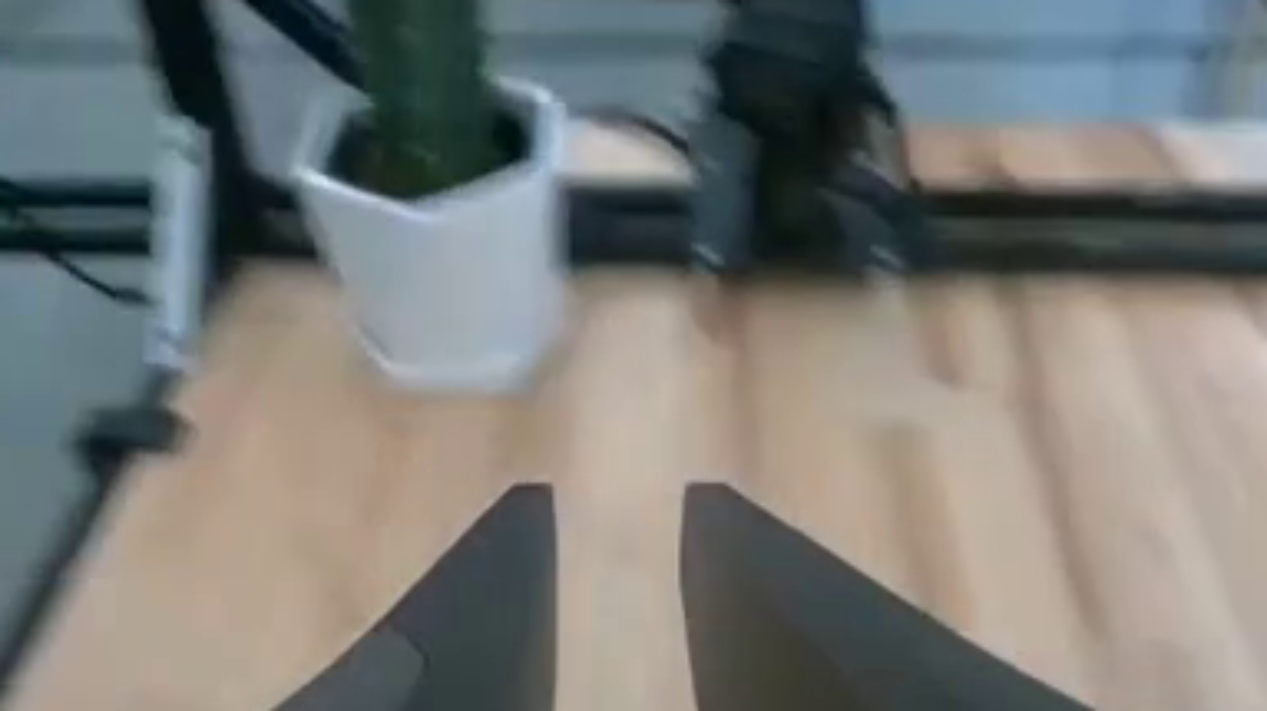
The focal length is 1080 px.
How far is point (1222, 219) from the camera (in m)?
0.662
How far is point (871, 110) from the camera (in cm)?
63.5
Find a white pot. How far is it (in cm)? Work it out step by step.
Location: (448, 262)
Edges: (315, 236), (564, 236)
Apparent size = 564 - 315 = 249 px
Physical size ~ 13.1 cm
Distance from the camera = focal length * physical size / apparent size = 1080 * 13.1 / 249 = 56.8 cm
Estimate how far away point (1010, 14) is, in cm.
265.8
